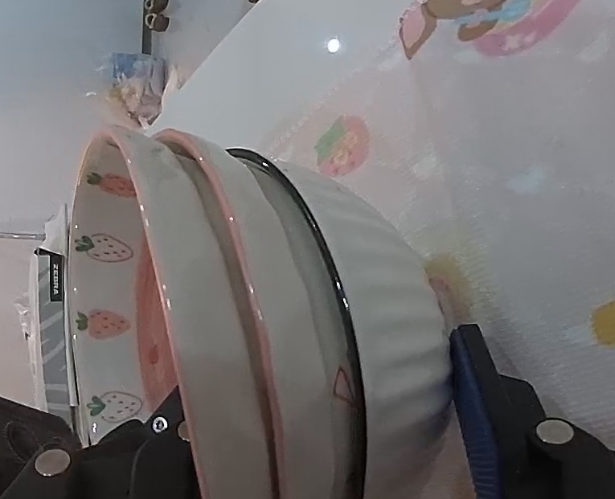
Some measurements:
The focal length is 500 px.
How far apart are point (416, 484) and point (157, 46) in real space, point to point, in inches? About 124.4 in apart.
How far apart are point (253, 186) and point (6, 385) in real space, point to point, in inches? About 89.6 in apart.
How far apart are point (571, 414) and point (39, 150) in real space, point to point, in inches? About 104.1 in apart.
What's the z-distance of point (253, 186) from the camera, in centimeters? Its depth is about 9.1 cm.
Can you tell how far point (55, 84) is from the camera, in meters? Roughly 2.393 m from the viewpoint.
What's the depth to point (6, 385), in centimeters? 182.7 cm, roughly.
